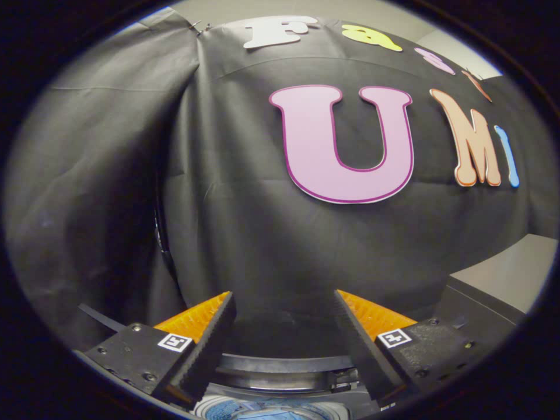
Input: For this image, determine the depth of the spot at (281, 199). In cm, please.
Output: Roughly 30.7 cm.
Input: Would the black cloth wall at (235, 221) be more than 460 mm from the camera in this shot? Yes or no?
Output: No.
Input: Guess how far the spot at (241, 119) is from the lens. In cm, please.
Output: Roughly 30.6 cm.
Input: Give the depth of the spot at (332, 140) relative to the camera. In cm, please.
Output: Roughly 28.5 cm.
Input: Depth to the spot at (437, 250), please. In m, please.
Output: Roughly 0.275 m.
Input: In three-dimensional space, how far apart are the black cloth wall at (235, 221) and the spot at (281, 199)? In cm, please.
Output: Roughly 8.8 cm.
